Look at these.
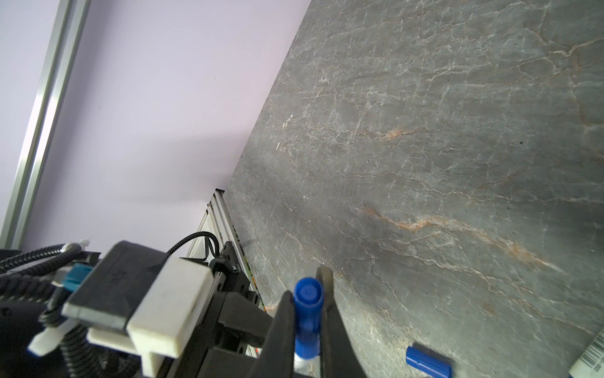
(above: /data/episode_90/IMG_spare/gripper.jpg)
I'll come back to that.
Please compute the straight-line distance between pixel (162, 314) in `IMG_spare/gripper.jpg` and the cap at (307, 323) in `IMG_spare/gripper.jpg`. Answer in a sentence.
They're about 2.4 inches apart.
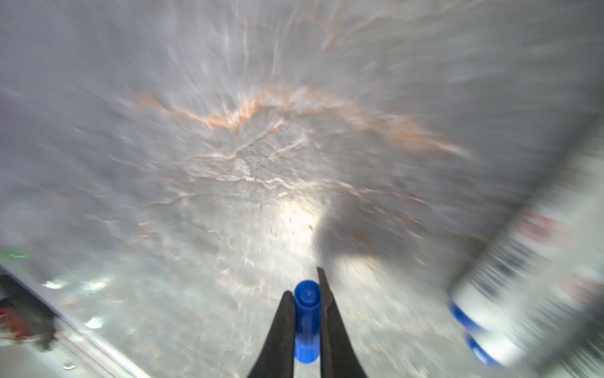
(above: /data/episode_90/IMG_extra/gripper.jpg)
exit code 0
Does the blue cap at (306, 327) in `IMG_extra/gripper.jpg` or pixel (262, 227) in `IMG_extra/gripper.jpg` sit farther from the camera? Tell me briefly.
Pixel (262, 227) in `IMG_extra/gripper.jpg`.
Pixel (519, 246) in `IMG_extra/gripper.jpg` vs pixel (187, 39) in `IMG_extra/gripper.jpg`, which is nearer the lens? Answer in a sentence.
That's pixel (519, 246) in `IMG_extra/gripper.jpg`.
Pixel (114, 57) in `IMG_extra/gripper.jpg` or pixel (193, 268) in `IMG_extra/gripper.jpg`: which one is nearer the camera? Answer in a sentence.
Pixel (114, 57) in `IMG_extra/gripper.jpg` is closer to the camera.
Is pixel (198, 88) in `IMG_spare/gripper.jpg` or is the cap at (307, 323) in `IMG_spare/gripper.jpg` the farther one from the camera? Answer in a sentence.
It's pixel (198, 88) in `IMG_spare/gripper.jpg`.
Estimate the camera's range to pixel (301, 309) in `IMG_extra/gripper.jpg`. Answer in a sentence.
I'd estimate 3.3 inches.
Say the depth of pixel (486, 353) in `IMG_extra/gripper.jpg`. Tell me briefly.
Estimated at 3.6 inches.
